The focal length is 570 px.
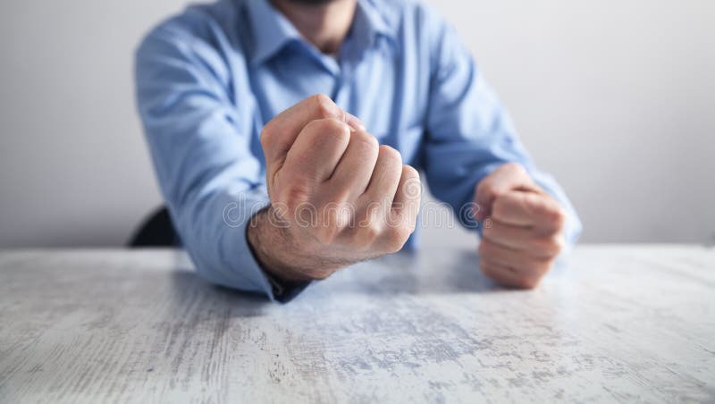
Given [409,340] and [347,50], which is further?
[347,50]

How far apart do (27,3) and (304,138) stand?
142cm

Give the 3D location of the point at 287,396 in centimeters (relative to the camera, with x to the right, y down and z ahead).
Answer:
(-4, 12, 35)

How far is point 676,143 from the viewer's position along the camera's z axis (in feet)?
5.86

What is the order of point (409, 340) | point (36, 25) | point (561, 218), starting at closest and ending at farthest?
point (409, 340) < point (561, 218) < point (36, 25)

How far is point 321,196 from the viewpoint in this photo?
405 mm

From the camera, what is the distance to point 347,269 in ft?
2.55

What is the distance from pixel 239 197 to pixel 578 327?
36 centimetres

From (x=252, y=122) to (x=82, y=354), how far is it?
587mm

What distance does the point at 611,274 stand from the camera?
755 mm

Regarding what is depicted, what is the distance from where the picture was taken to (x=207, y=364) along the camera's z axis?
1.34 ft

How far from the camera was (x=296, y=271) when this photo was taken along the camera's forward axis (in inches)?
21.3

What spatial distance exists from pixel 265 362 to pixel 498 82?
1449mm

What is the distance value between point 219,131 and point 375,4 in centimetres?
55

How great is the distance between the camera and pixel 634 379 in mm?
386

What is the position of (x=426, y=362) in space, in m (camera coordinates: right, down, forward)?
(0.05, 0.12, 0.41)

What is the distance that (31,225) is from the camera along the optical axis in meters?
1.58

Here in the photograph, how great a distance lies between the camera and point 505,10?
1.67 meters

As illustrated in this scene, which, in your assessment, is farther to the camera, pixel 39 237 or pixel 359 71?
pixel 39 237

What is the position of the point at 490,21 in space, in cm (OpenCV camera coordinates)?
(39, -53, 167)

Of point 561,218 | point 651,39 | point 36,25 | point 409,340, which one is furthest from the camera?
point 651,39

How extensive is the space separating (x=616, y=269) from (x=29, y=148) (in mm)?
1470

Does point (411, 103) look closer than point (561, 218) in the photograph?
No
